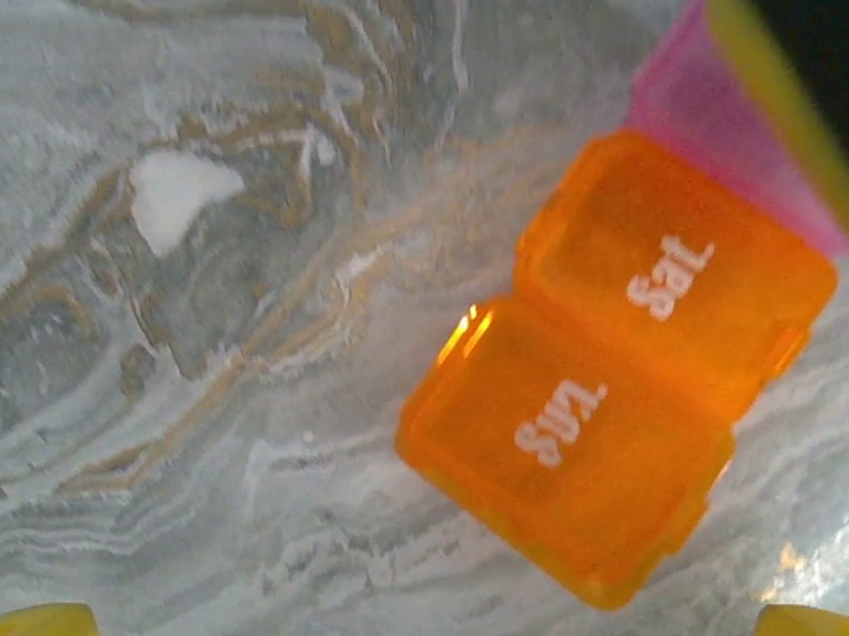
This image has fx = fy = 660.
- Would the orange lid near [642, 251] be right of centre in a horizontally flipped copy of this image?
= no
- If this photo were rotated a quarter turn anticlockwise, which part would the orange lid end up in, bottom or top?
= top
